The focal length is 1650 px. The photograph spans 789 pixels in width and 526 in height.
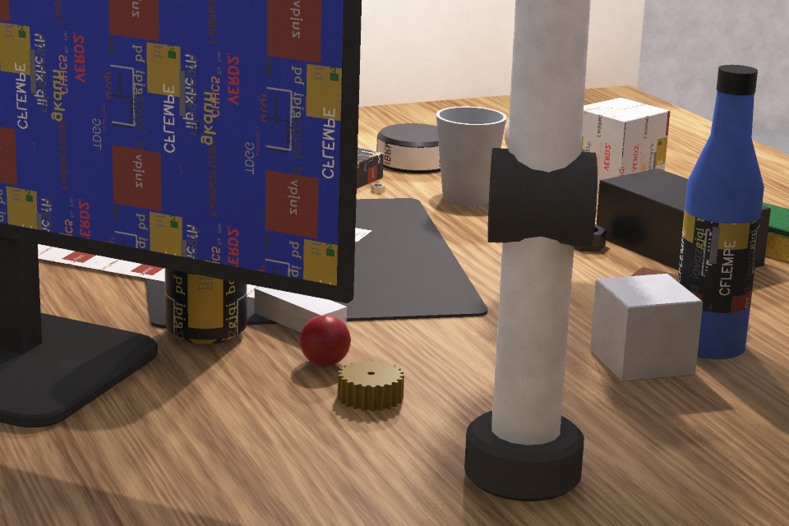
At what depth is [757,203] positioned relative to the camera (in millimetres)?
1288

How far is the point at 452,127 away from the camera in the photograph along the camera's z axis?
1643mm

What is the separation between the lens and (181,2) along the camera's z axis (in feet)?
3.60

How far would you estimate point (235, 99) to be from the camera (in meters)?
1.10

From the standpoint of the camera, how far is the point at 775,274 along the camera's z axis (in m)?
1.51

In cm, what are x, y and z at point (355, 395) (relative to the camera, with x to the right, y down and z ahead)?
(-2.9, 9.7, 120.7)

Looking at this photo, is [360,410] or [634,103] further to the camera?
[634,103]

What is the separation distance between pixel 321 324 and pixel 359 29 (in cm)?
28.8

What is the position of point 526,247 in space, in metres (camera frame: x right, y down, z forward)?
(0.083, -0.010, 1.041)

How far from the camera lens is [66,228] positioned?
46.99 inches

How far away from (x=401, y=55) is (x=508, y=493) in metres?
1.04

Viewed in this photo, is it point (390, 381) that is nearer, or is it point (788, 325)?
point (390, 381)

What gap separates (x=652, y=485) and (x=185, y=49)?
43.1cm

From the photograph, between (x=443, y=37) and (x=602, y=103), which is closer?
(x=602, y=103)

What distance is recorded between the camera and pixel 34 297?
1.26 metres

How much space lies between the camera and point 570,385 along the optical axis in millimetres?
1264

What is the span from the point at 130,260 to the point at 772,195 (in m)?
0.82
